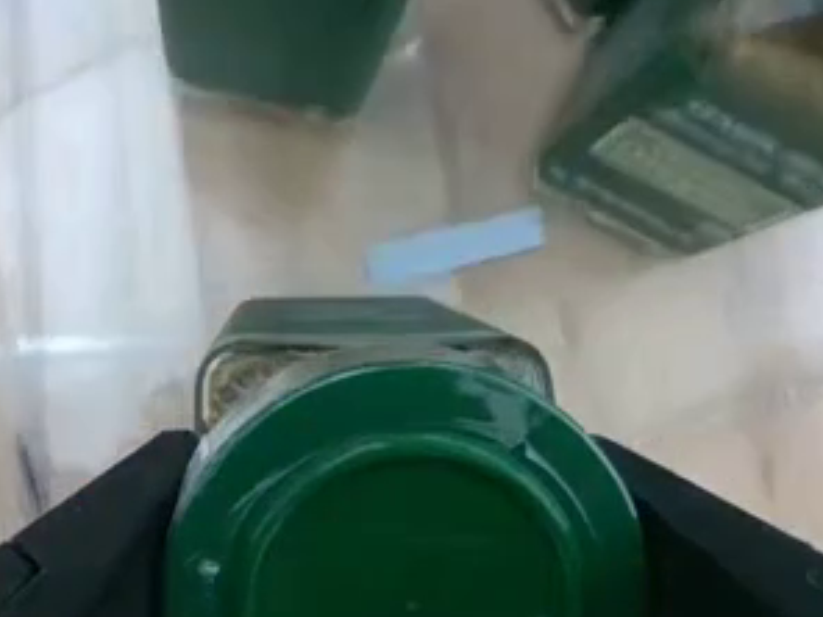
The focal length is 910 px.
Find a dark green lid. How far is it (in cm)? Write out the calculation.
Location: (398, 543)
Opposite edges: (168, 583), (640, 583)
Size in the image = 640 - 168 = 472 px
Real size ≈ 4.2 cm
Distance = focal length × real size / size in the image = 910 × 4.2 / 472 = 8.1 cm
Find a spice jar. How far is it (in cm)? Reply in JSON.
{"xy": [379, 376], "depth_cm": 8.0}
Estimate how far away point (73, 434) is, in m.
0.209
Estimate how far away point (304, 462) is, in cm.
7.9
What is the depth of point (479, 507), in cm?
7.9
